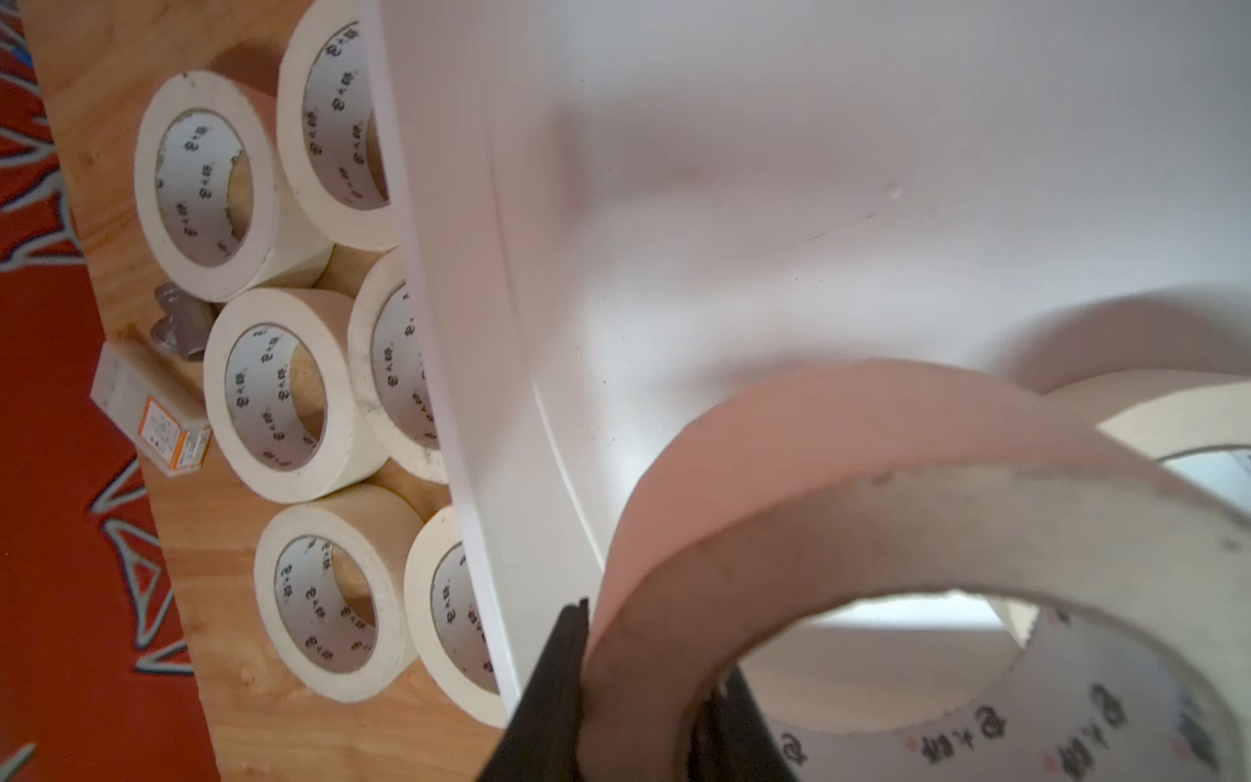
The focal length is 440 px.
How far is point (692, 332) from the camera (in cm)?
20.8
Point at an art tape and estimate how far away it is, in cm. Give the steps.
Location: (345, 653)
Edges: (331, 698), (340, 492)
Apparent size = √((340 - 331)² + (698 - 492)²) = 206 px
Physical size ≈ 11.9 cm
Depth = focal length × physical size / apparent size = 440 × 11.9 / 206 = 25.4 cm
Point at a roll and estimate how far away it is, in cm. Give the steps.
Location: (206, 118)
Edges: (173, 77), (256, 285)
Apparent size = √((256 - 173)² + (285 - 77)²) = 224 px
Physical size ≈ 11.7 cm
Depth = focal length × physical size / apparent size = 440 × 11.7 / 224 = 23.0 cm
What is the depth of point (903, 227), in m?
0.177
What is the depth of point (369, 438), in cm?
25.0
